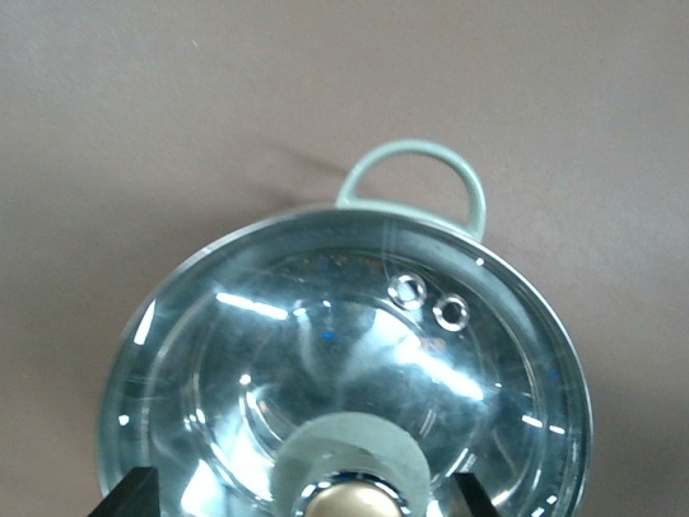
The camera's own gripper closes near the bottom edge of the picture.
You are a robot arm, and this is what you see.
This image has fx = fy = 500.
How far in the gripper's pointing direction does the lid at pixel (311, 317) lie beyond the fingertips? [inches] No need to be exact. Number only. 6
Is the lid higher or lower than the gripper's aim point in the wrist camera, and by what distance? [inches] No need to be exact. up by 2
